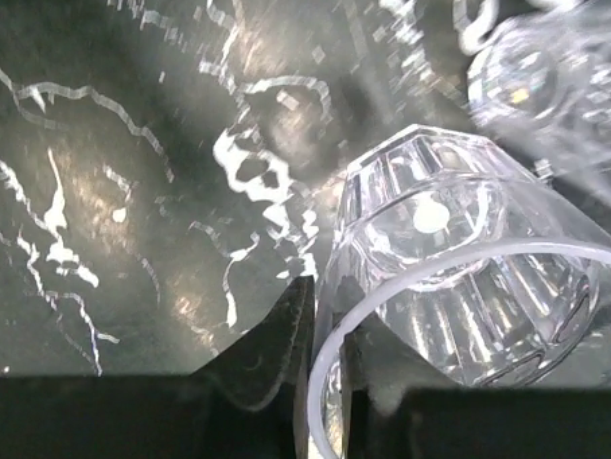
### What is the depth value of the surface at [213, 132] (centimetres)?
Close to 23.5 centimetres.

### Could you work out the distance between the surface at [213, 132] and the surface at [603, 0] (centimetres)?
I'd say 21.0 centimetres.

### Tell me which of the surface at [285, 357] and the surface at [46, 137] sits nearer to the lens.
The closer one is the surface at [285, 357].

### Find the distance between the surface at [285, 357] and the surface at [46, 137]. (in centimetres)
Roughly 17.7 centimetres in a straight line.

